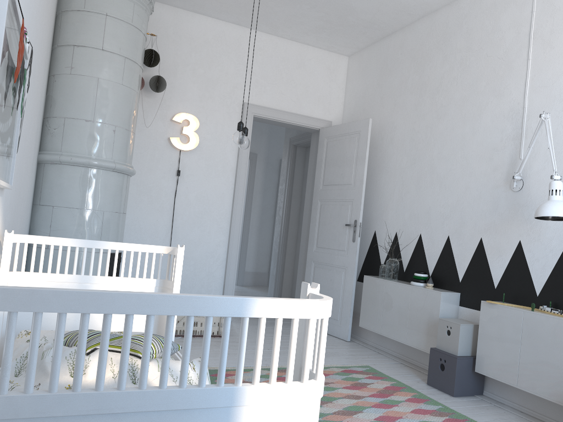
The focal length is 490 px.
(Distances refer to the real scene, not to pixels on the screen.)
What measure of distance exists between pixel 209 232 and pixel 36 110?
213cm

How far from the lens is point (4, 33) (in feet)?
3.79

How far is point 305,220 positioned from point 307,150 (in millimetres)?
1344

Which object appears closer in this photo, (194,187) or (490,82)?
(490,82)

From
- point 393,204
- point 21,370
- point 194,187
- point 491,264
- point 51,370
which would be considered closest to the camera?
point 51,370

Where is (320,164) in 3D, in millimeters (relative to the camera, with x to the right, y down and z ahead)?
(410, -532, 5081)

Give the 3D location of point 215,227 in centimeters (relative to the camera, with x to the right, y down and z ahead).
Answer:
(-64, 12, 476)

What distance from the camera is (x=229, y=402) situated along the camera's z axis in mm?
788

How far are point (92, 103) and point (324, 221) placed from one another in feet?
7.93

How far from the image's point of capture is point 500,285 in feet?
10.6

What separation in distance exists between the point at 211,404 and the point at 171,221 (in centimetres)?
392

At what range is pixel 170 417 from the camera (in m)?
0.75

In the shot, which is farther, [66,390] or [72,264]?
[72,264]

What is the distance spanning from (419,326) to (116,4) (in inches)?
132

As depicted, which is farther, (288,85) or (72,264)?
(288,85)

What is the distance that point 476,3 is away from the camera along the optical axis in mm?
3693

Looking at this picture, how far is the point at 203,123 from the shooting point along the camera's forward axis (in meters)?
4.70

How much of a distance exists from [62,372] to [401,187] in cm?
345

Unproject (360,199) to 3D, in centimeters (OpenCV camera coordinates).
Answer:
(73, -14, 449)

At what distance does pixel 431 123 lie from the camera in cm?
401

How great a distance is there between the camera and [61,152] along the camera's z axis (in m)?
3.60

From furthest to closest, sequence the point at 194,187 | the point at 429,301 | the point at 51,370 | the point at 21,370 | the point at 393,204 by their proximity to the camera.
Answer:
1. the point at 194,187
2. the point at 393,204
3. the point at 429,301
4. the point at 21,370
5. the point at 51,370

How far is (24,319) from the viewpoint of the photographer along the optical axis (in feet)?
6.23
